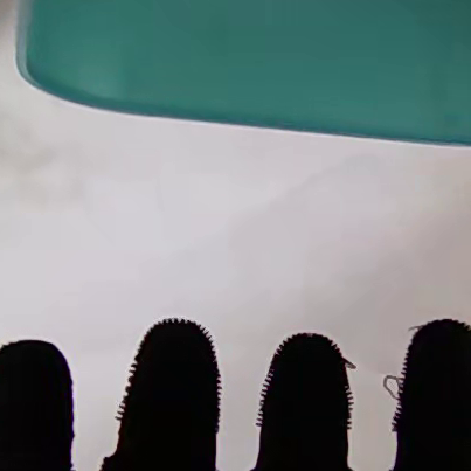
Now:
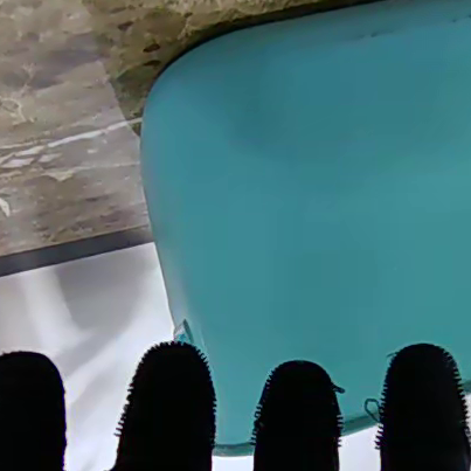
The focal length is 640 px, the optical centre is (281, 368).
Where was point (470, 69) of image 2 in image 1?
out of view
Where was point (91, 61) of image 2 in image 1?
out of view
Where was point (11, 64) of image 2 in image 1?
out of view
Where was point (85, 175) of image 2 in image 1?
out of view
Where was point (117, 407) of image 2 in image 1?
out of view
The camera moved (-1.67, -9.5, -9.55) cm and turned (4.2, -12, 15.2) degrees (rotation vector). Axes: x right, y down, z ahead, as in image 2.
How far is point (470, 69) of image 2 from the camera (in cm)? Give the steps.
Match in image 1: out of view, so can't triangulate
Depth ~ 23.3 cm
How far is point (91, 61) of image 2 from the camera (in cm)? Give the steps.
Match in image 1: out of view, so can't triangulate
Depth ~ 21.9 cm
